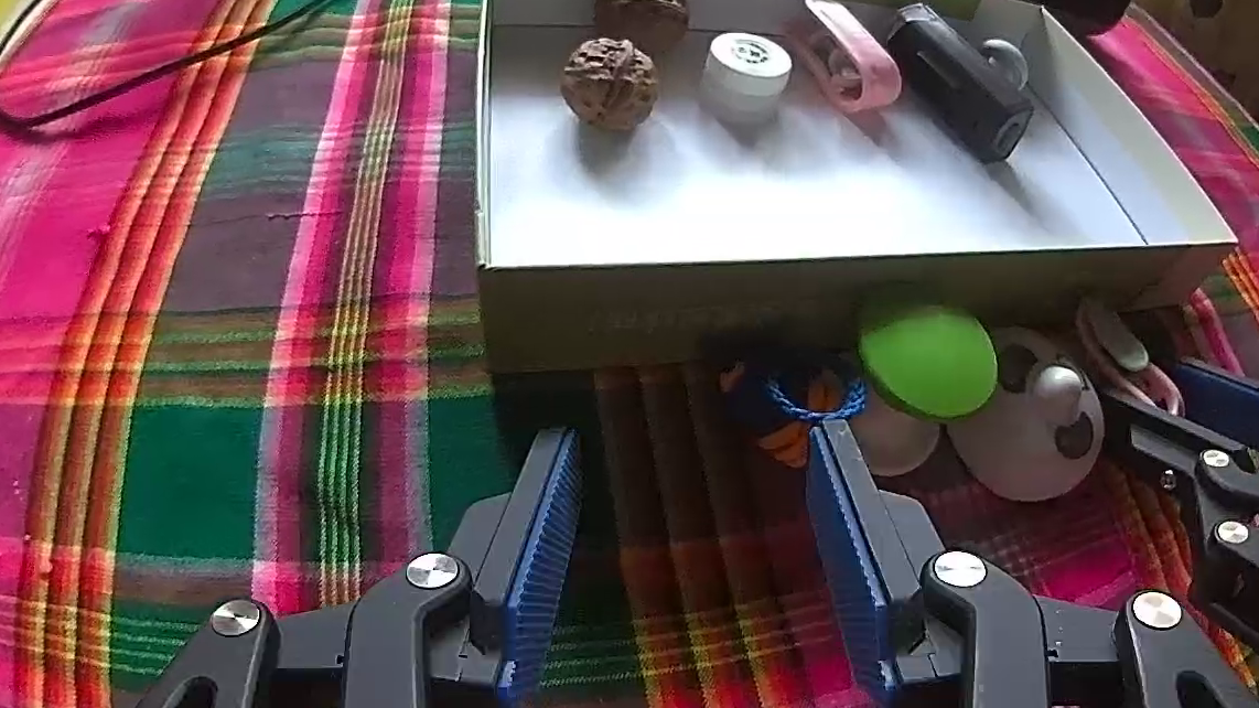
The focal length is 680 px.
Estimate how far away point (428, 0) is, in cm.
23.5
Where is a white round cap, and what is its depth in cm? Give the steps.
Location: (745, 77)
Edges: (702, 72), (784, 90)
Size in pixels = √((784 − 702)² + (90 − 72)²) = 84 px
Real size ≈ 2.7 cm
Distance = focal length × real size / size in pixels = 680 × 2.7 / 84 = 21.9 cm
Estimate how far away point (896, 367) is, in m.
0.131
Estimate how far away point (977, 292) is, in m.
0.157
